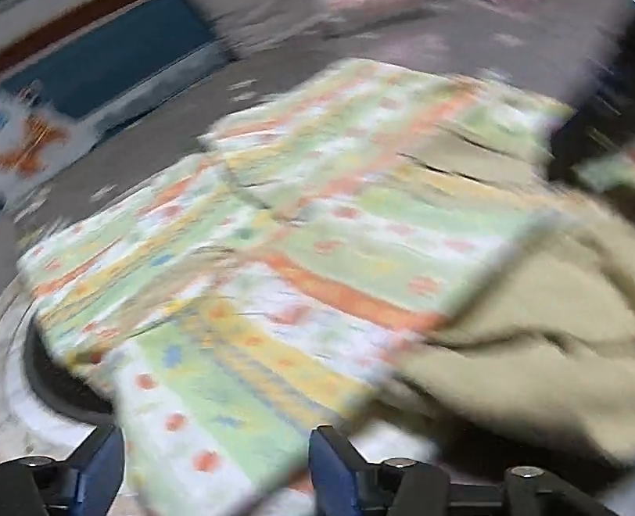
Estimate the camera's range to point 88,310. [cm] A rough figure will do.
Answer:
32 cm
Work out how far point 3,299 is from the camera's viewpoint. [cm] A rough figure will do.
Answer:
37 cm
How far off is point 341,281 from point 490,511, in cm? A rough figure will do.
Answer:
15 cm
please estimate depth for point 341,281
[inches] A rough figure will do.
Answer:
9 in
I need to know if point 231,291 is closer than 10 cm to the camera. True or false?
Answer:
false
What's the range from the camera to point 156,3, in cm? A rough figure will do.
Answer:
190 cm
